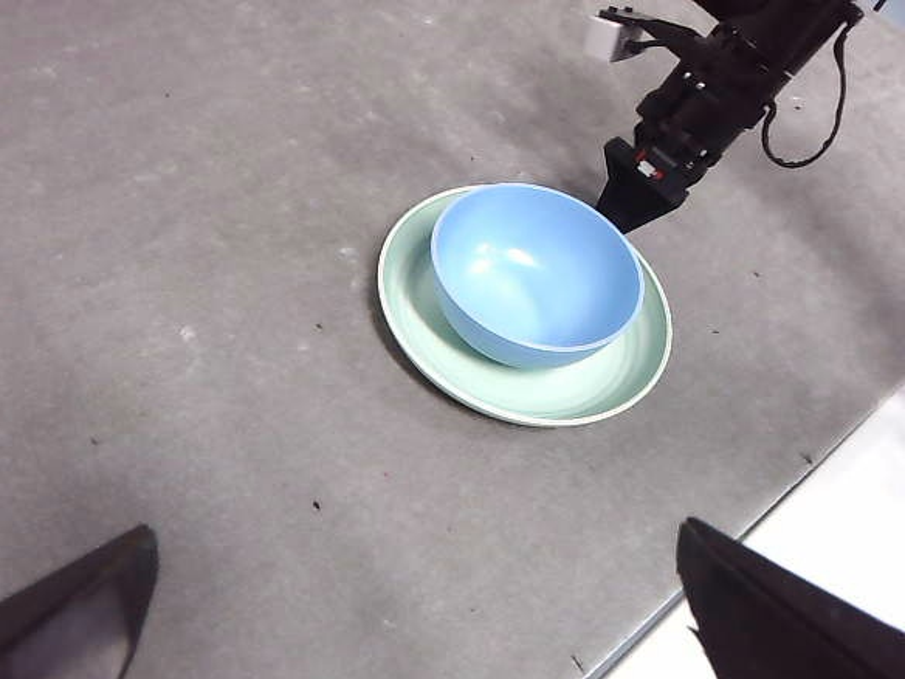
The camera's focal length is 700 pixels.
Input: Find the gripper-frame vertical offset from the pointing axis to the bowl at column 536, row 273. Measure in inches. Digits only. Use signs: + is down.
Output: 1.5
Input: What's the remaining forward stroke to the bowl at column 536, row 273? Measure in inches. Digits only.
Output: 15.1
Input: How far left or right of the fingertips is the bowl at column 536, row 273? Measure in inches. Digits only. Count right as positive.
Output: 3.2
